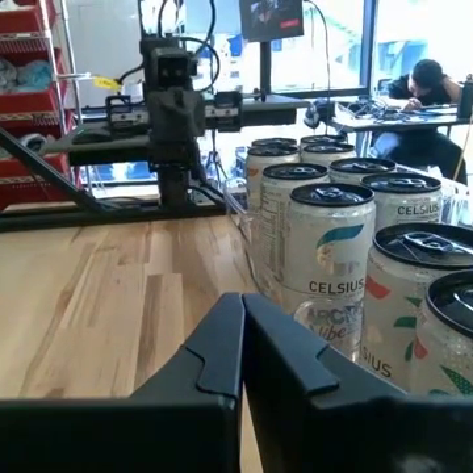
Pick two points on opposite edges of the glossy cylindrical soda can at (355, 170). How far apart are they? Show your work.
Physical size: about 4.9 cm
Edge pixels: (330, 170), (393, 170)
Size in the image = 393 - 330 = 63 px
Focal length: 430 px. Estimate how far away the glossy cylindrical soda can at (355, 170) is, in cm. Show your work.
Distance = focal length * physical size / size in the image = 430 * 4.9 / 63 = 33.4 cm
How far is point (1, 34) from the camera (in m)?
2.36
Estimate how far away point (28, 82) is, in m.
2.56
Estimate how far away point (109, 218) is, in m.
0.76
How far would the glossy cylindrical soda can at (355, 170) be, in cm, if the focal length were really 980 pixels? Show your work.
Distance = focal length * physical size / size in the image = 980 * 4.9 / 63 = 76.2 cm
